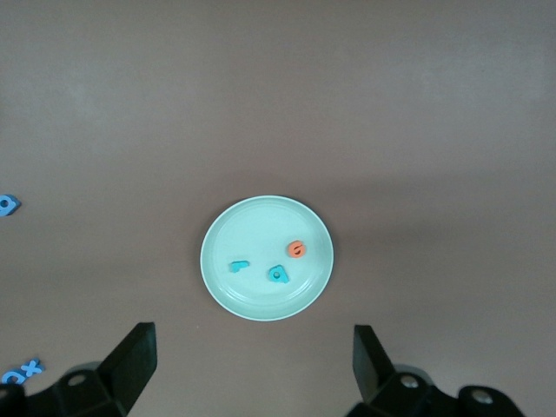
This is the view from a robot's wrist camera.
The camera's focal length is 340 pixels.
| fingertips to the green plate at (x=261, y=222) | 346mm |
